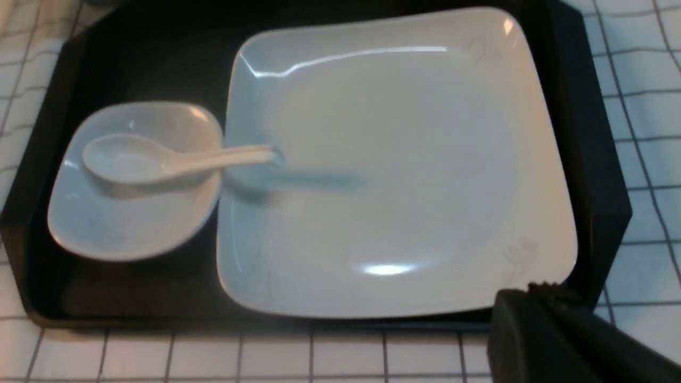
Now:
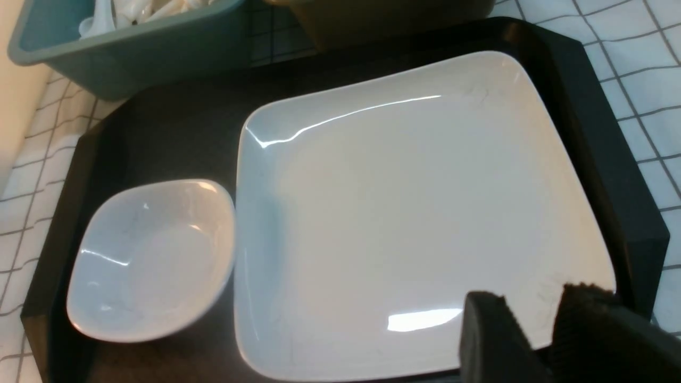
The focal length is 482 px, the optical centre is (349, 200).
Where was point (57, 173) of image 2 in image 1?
[37, 79]
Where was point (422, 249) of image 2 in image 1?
[403, 200]
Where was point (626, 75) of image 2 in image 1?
[618, 53]
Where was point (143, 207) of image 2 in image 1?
[129, 126]
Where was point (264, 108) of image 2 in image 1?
[259, 37]
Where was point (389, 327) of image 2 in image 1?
[364, 270]
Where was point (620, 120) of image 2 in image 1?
[605, 98]
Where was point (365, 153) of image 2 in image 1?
[357, 99]
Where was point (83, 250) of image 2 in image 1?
[66, 163]
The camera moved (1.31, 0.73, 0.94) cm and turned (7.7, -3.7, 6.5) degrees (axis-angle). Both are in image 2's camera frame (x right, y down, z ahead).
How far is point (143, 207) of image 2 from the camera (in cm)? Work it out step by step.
In image 1: (129, 126)
Lens distortion: small
Corrected for the turn = (129, 126) rotated by (-7.7, 3.7, -6.5) degrees = (164, 215)
Parallax in x = 164 - 143 = 21 px
Pixels from centre = 164 - 349 = -185 px
Depth = (focal length * move right - pixels from centre * move ahead) / parallax = (482 * 1.31 - (-185) * 0.94) / 21 = (631.42 - (-173.9)) / 21 = 805.32 / 21 = 38.3 cm
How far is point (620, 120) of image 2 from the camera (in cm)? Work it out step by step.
In image 1: (605, 98)
Lens distortion: small
Corrected for the turn = (605, 98) rotated by (-7.7, 3.7, -6.5) degrees = (630, 131)
Parallax in y = 131 - 120 = 11 px
Pixels from centre = 131 - 200 = -69 px
Depth = (focal length * move down - pixels from centre * move ahead) / parallax = (482 * 0.73 - (-69) * 0.94) / 11 = (351.86 - (-64.86)) / 11 = 416.72 / 11 = 37.9 cm
